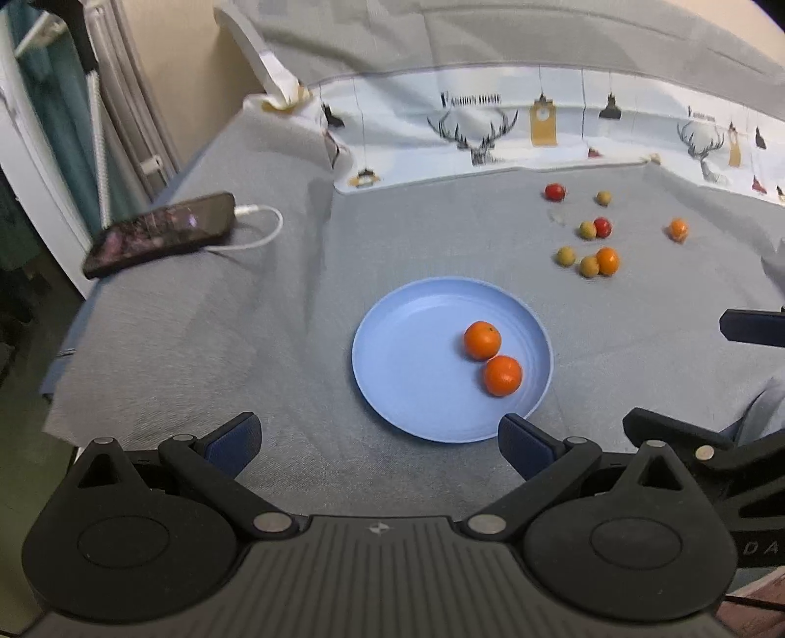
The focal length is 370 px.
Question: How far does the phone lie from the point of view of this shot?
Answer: about 290 millimeters

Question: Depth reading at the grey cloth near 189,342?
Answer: about 238 millimeters

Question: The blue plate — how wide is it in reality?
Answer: about 197 millimeters

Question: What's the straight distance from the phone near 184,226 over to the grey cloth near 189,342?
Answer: about 122 millimeters

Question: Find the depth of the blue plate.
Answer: about 356 millimeters

